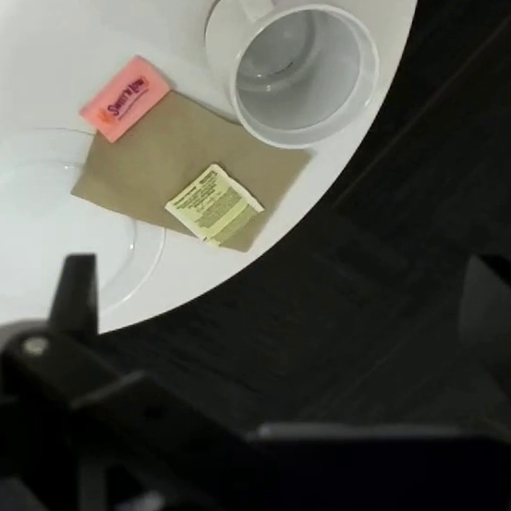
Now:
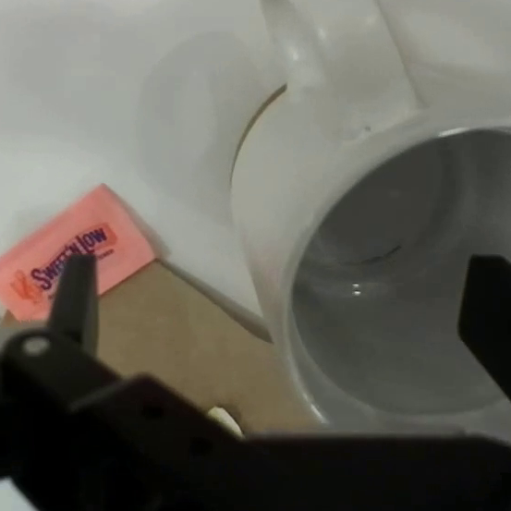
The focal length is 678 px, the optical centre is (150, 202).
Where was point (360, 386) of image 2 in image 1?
[271, 124]
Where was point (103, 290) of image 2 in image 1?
[145, 111]
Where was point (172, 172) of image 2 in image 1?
[172, 42]
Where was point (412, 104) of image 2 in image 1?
[270, 5]
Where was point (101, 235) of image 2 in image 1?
[141, 82]
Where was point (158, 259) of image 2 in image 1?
[171, 89]
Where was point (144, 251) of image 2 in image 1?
[164, 87]
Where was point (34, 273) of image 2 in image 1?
[109, 108]
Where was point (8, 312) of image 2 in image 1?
[98, 131]
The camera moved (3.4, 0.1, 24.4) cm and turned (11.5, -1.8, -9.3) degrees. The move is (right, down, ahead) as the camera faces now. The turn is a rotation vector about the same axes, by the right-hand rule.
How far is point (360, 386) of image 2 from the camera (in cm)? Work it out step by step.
Same point in image 1: (271, 124)
Lens distortion: small
With the camera's turn undone = (271, 124) rotated by (-11.5, 1.8, 9.3) degrees = (293, 282)
Disparity in y = 282 - 386 = -104 px
Pixels from centre = 282 - 202 = 80 px
Depth = (focal length × move down - pixels from centre × move ahead) / disparity = (678 × 0.1 - 80 × 24.4) / (-104) = (67.8 - 1952) / (-104) = -1884.2 / (-104) = 18.1 cm
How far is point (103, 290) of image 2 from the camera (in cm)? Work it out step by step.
Same point in image 1: (145, 111)
Lens distortion: small
With the camera's turn undone = (145, 111) rotated by (-11.5, 1.8, 9.3) degrees = (170, 249)
Disparity in x = 170 - 103 = 67 px
Pixels from centre = 170 - 150 = 20 px
Depth = (focal length × move right - pixels from centre × move ahead) / disparity = (678 × 3.4 - 20 × 24.4) / 67 = (2305.2 - 488) / 67 = 1817.2 / 67 = 27.1 cm
